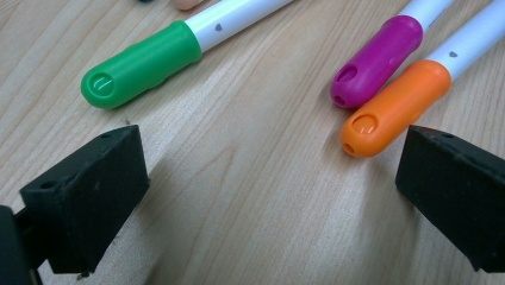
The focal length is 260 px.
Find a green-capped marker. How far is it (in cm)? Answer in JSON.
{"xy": [143, 62], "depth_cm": 9.8}
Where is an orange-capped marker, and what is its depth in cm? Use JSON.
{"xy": [394, 107], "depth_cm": 8.9}
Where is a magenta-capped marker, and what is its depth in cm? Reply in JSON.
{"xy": [374, 61], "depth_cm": 9.7}
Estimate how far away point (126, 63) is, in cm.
9.6
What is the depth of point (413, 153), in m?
0.08
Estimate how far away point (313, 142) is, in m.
0.10
